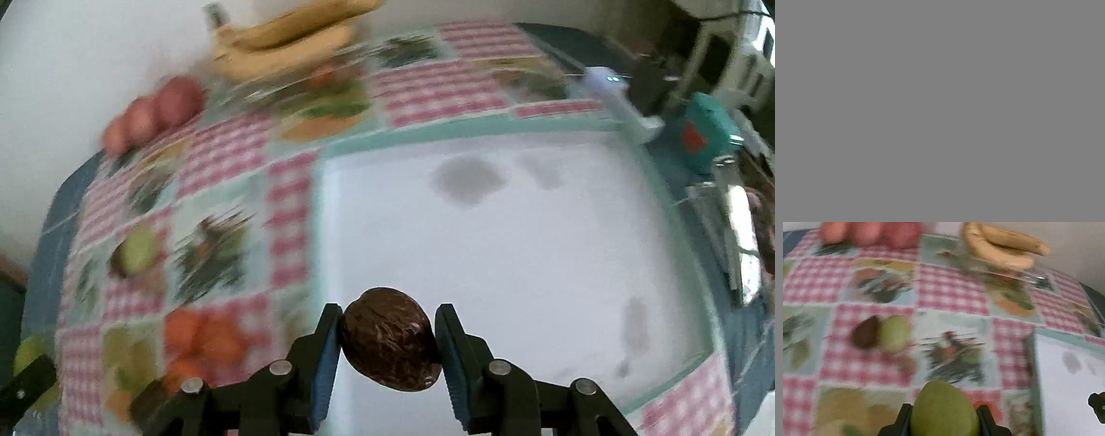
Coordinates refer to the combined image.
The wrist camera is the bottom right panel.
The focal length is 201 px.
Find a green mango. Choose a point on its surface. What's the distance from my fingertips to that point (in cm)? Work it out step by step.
Where the fingertips would meet: at (942, 408), depth ~ 13.1 cm
Green mango: at (945, 426), depth ~ 8.9 cm
Forward = object depth - fingertip depth = 8.9 - 13.1 = -4.2 cm
Right of the fingertips ~ 0.1 cm
Down from the fingertips ~ -0.3 cm
Straight-line distance = sqrt(forward**2 + right**2 + down**2) = sqrt((-4.2)**2 + 0.1**2 + (-0.3)**2) = 4.2 cm
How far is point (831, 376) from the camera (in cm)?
23.0
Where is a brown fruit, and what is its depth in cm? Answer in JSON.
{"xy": [866, 333], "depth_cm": 24.1}
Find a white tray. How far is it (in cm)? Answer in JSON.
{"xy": [1077, 388], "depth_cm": 31.1}
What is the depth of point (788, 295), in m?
0.262
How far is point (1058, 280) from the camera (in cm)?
48.0
